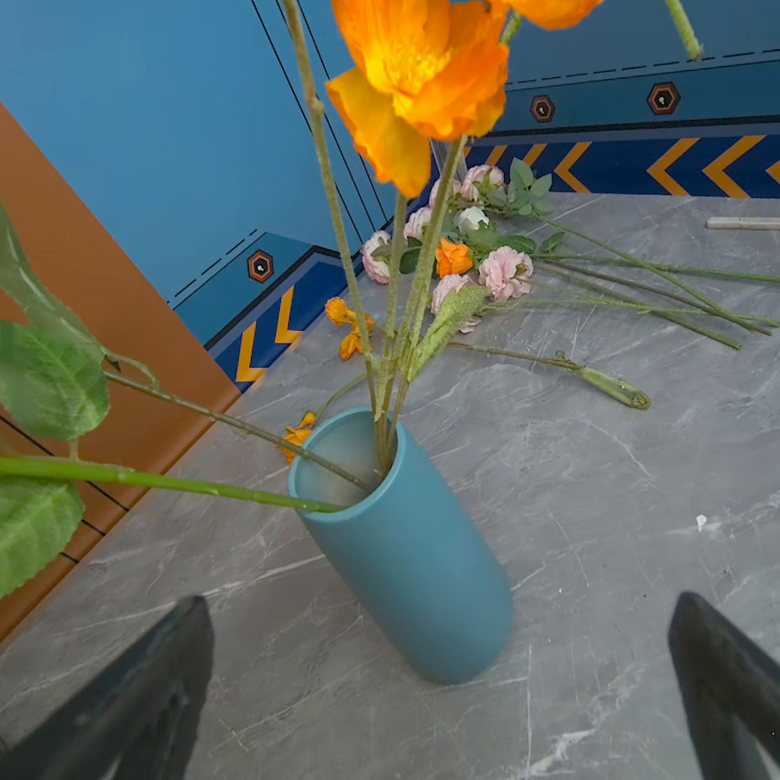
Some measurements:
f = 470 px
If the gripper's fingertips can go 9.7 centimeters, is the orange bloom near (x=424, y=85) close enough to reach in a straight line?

No.

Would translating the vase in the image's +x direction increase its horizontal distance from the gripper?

No.

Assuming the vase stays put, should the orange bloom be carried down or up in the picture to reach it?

Down.

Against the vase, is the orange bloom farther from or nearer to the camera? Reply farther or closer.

Closer.

